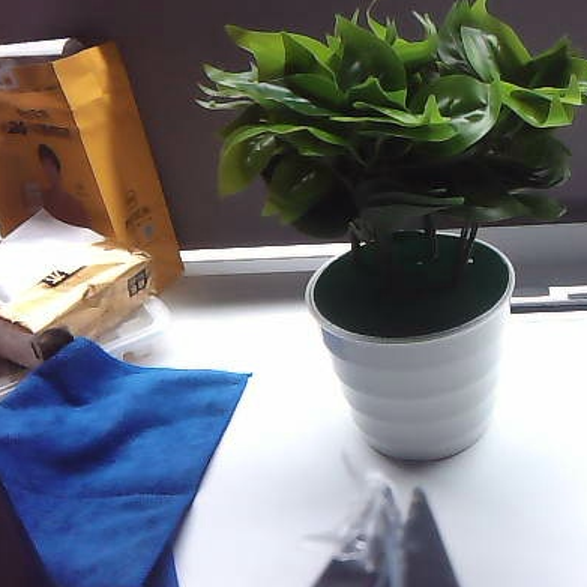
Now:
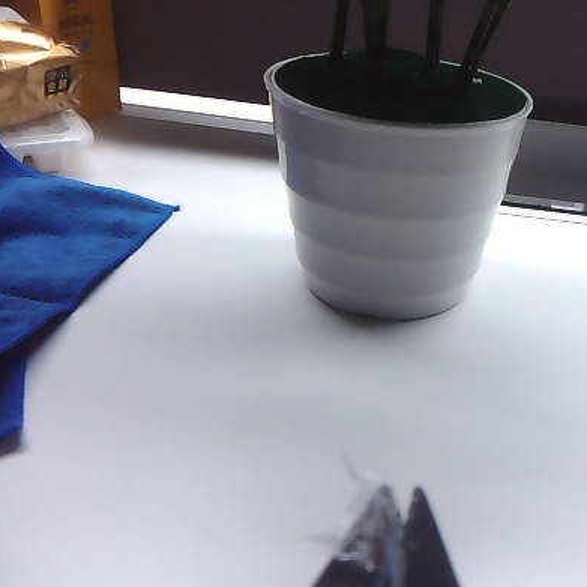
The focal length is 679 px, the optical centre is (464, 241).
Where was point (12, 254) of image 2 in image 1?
[139, 453]
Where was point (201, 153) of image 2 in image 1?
[258, 305]
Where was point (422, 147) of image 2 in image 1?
[432, 350]
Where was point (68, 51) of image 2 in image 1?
[141, 258]
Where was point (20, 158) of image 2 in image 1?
[122, 357]
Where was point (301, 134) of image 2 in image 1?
[341, 350]
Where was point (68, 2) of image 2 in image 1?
[129, 203]
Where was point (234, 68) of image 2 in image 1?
[271, 220]
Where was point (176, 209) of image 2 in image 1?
[250, 376]
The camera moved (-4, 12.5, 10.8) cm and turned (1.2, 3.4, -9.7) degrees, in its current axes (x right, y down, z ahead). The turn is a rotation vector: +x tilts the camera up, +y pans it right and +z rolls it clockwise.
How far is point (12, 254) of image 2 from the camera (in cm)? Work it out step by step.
Same point in image 1: (139, 453)
Lens distortion: small
Without the rotation = (139, 453) rotated by (-1.2, -3.4, 9.7) degrees = (52, 412)
Shift in y = 412 - 254 = 158 px
Pixels from centre = 412 - 241 = 171 px
Depth = (focal length × move down - pixels from centre × move ahead) / shift = (679 × 12.5 - 171 × 10.8) / 158 = (8487.5 - 1846.8) / 158 = 6640.7 / 158 = 42.0 cm
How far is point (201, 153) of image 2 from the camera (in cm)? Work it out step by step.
Same point in image 1: (258, 305)
Lens distortion: small
Without the rotation = (258, 305) rotated by (-1.2, -3.4, 9.7) degrees = (204, 281)
Shift in y = 281 - 153 = 128 px
Pixels from centre = 281 - 241 = 40 px
Depth = (focal length × move down - pixels from centre × move ahead) / shift = (679 × 12.5 - 40 × 10.8) / 128 = (8487.5 - 432) / 128 = 8055.5 / 128 = 62.9 cm
